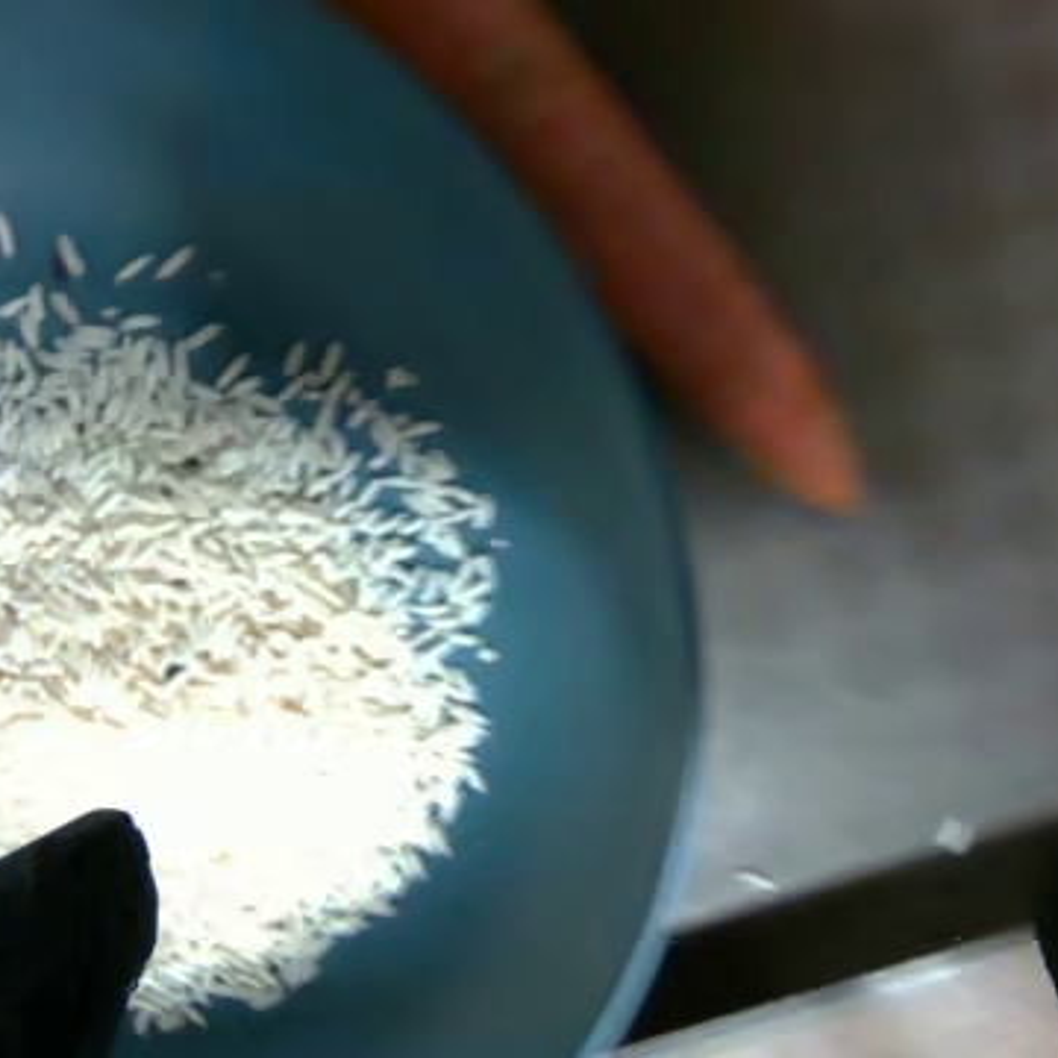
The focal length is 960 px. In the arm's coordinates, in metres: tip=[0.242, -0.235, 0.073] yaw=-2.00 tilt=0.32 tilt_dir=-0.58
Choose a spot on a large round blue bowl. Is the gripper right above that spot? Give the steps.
Large round blue bowl: pixel (380, 177)
Spot straight below the gripper: (566, 681)
Offset right in the image: about -0.028 m
Offset up in the image: about 0.078 m
Image right, in the arm's axes = (cos(yaw), sin(yaw)) = (cos(-2.00), sin(-2.00)) = (-0.416, -0.909)
Image up, in the arm's axes = (-sin(yaw), cos(yaw)) = (0.909, -0.416)
Move = offset right * image right + offset up * image up = -0.028 * (-0.416, -0.909) + 0.078 * (0.909, -0.416) = (0.083, -0.007) m
Goal = tip + move = (0.242, -0.235) + (0.083, -0.007) = (0.325, -0.242) m
Length of the move = sqrt(0.083^2 + (-0.007)^2) = 0.083 m
Lined up (within 0.02 m)? 0.083 >= 0.02, so no
